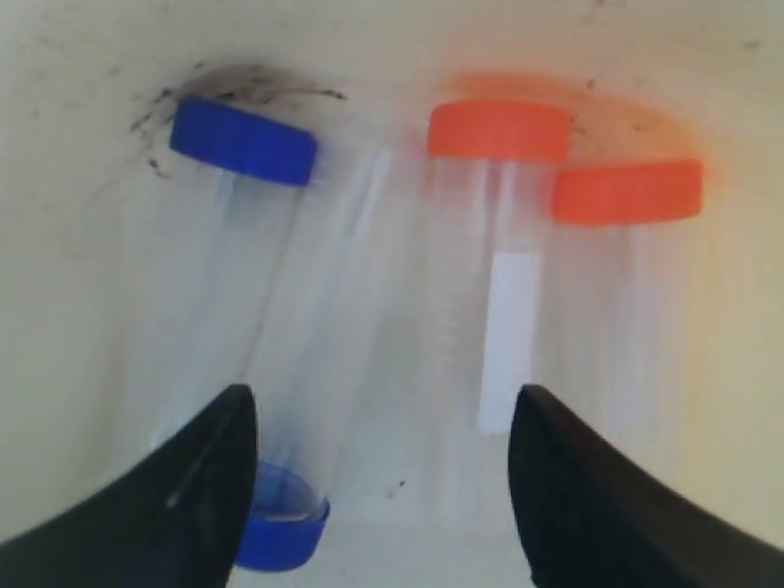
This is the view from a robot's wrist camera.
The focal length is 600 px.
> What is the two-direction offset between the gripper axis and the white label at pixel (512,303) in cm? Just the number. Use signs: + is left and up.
-3.5, 0.3
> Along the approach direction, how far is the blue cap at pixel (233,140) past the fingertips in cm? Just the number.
4.4
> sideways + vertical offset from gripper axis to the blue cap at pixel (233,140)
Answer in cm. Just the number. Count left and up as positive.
3.6, 5.0
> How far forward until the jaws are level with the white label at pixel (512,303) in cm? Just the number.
5.3
